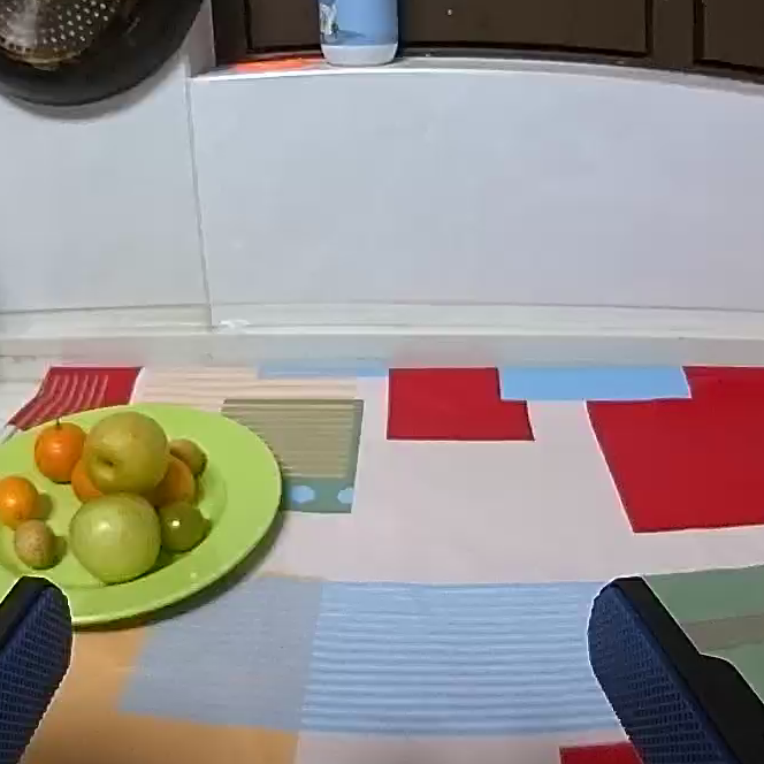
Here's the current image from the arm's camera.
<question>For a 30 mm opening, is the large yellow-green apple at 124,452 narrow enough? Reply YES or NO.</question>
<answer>NO</answer>
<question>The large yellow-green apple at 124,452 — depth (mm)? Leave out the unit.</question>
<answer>378</answer>
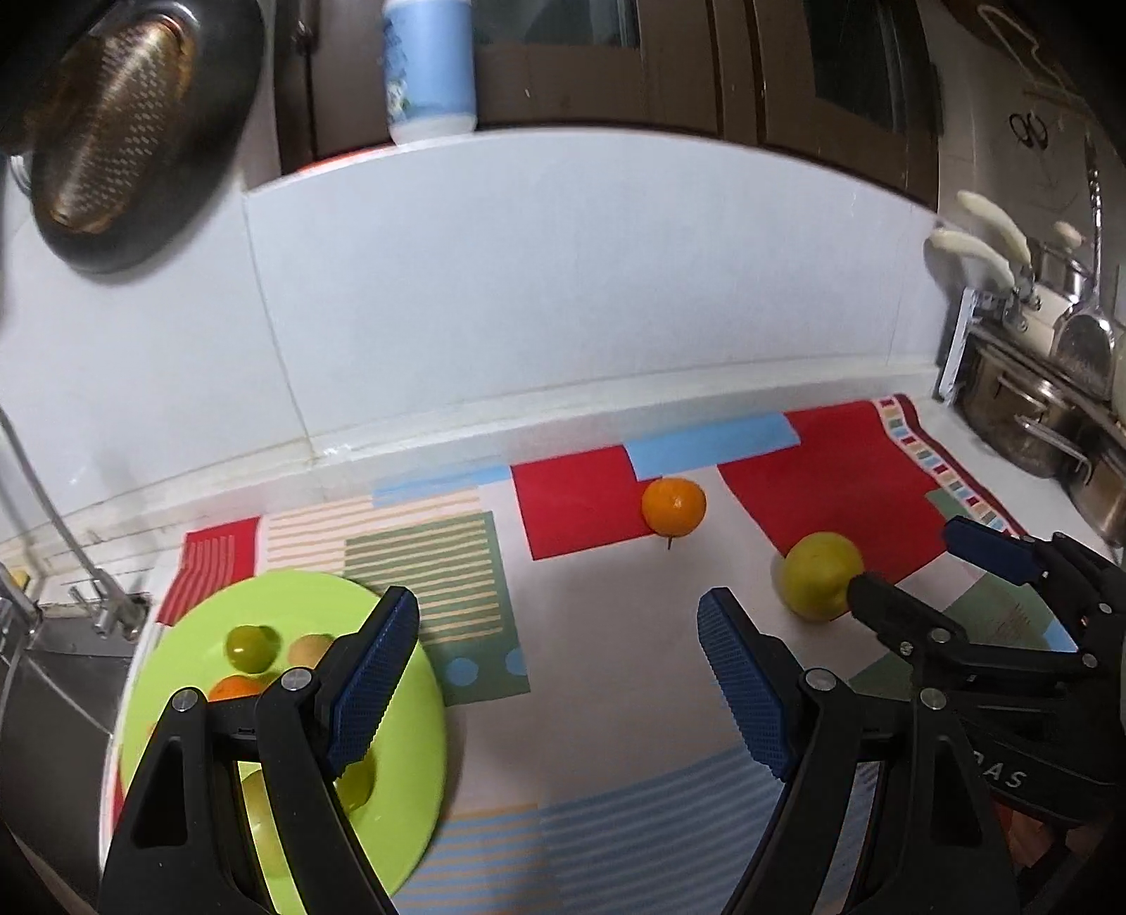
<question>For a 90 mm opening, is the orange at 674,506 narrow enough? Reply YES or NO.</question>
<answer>YES</answer>
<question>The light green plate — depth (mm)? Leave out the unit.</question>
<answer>125</answer>
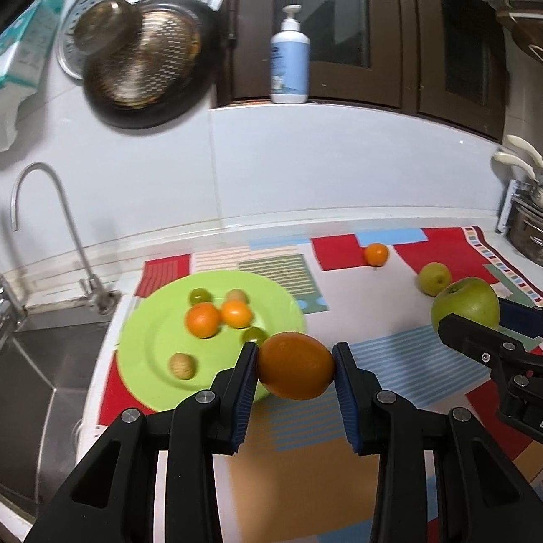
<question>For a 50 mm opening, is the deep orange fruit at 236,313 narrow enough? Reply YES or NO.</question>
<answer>YES</answer>
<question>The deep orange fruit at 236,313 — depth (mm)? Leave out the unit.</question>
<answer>280</answer>
